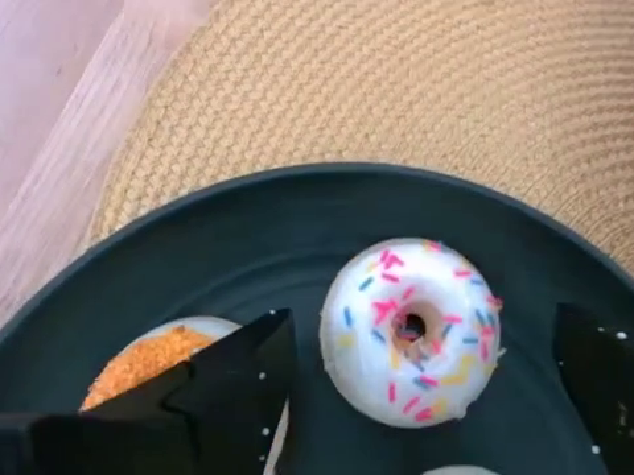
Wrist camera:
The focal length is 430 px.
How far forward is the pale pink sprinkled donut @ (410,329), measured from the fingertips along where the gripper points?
6 mm forward.

